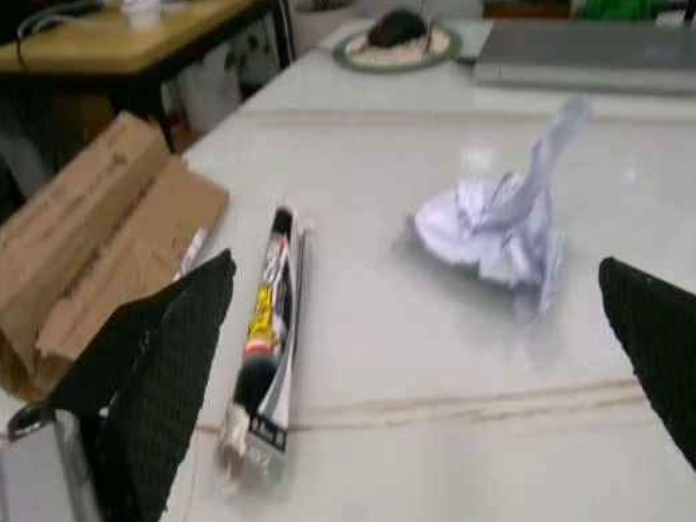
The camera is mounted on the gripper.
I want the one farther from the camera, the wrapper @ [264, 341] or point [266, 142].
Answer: point [266, 142]
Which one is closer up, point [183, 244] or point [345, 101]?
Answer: point [183, 244]
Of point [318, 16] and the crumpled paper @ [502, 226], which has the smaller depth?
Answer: crumpled paper @ [502, 226]
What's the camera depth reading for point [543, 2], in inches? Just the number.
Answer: 75.8
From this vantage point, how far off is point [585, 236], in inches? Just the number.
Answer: 12.4
